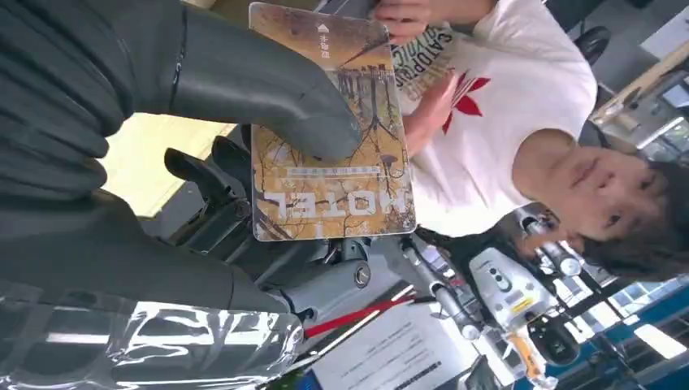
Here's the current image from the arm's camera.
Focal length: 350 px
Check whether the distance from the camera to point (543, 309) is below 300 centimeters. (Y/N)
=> Y
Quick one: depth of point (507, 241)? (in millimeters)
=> 1777
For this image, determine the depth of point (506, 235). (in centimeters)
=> 177.8
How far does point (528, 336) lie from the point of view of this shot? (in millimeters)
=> 1652
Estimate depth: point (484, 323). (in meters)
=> 1.701
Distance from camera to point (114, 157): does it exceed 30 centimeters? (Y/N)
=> Y
